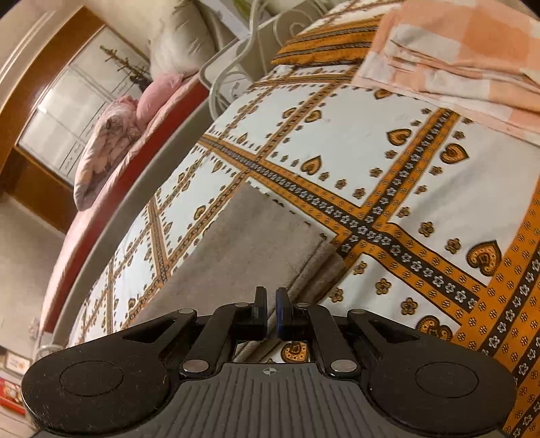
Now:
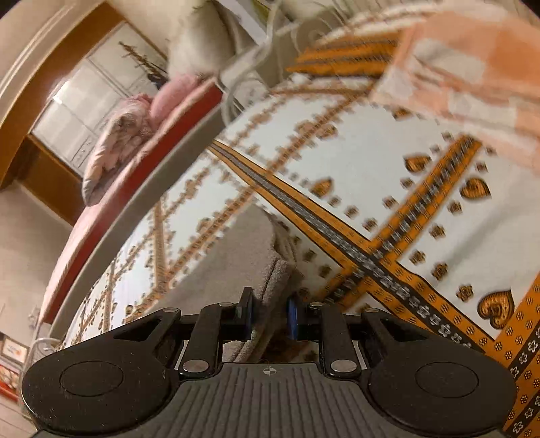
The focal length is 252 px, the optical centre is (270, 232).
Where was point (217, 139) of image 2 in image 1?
[206, 132]
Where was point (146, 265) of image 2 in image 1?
[145, 258]
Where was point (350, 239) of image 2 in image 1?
[341, 208]
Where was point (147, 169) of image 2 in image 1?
[137, 170]
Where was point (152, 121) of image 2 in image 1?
[138, 122]
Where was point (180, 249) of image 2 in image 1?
[178, 238]
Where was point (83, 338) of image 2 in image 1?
[86, 339]
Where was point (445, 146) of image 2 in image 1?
[424, 119]
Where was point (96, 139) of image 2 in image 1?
[83, 145]
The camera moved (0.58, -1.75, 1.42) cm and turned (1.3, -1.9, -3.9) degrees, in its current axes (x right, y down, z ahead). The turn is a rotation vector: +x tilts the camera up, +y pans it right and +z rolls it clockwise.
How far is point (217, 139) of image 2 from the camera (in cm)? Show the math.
Same point in image 1: (206, 132)
Lens distortion: too large to triangulate
Estimated depth ≈ 57.2 cm
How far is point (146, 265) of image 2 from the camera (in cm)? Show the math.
Same point in image 1: (145, 258)
Lens distortion: too large to triangulate
Estimated depth ≈ 41.4 cm
